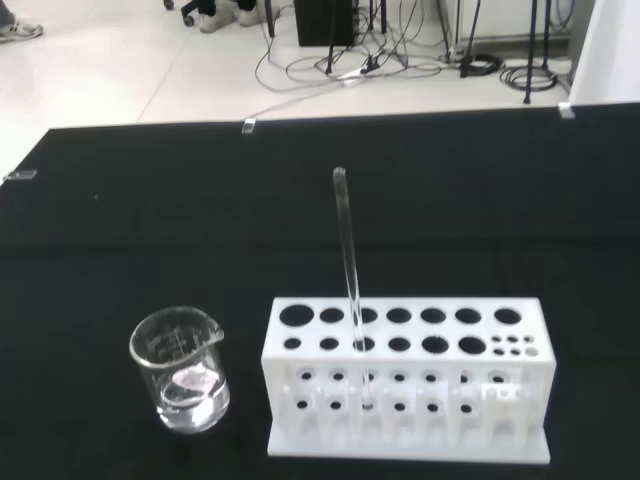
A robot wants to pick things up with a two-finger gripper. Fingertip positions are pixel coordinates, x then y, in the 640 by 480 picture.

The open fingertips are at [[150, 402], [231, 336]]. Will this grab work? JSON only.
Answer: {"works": true}

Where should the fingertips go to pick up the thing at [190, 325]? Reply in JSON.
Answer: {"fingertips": [[129, 377], [233, 338]]}

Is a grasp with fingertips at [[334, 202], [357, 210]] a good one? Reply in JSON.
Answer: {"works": true}

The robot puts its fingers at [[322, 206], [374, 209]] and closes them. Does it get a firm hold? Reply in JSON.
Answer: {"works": true}

